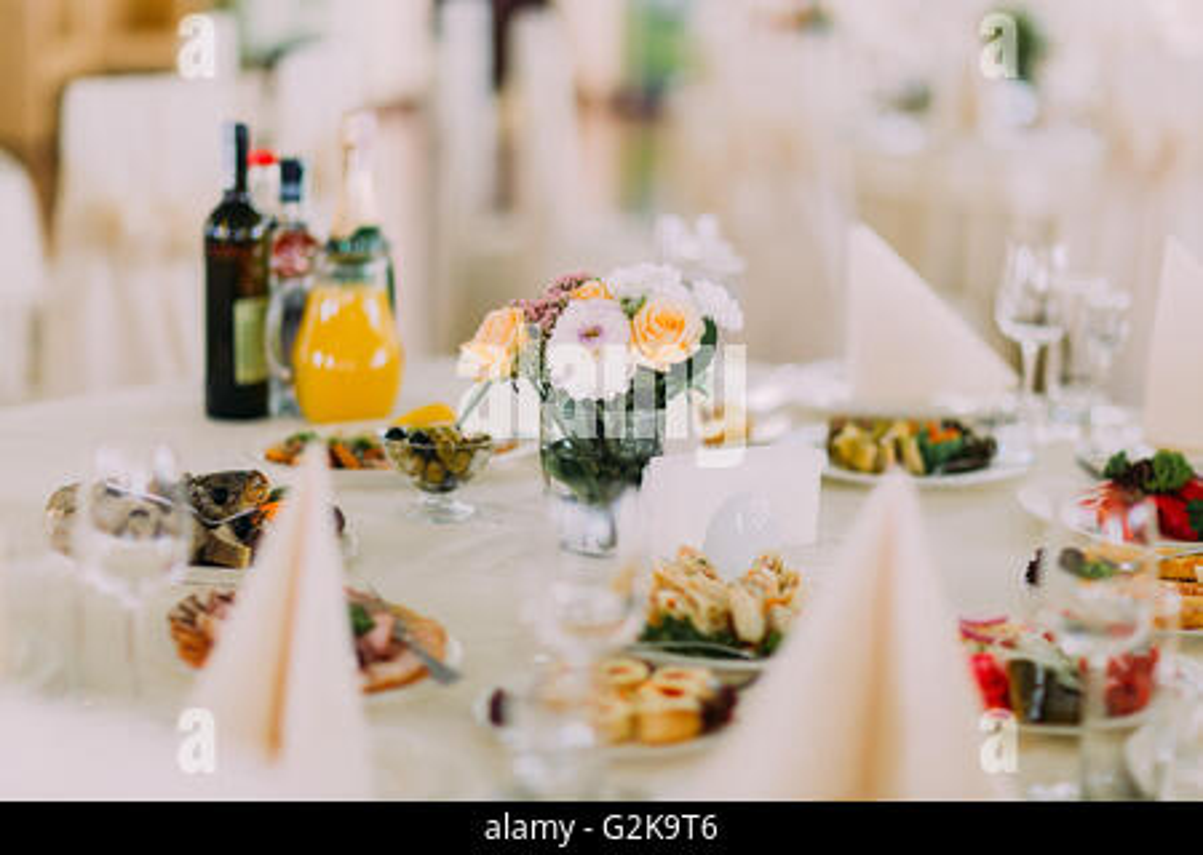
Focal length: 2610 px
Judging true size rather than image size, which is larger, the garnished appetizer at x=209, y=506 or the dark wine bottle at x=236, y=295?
The dark wine bottle
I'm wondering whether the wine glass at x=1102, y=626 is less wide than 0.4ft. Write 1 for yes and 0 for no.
1
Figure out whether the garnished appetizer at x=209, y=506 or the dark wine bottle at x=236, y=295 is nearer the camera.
The garnished appetizer
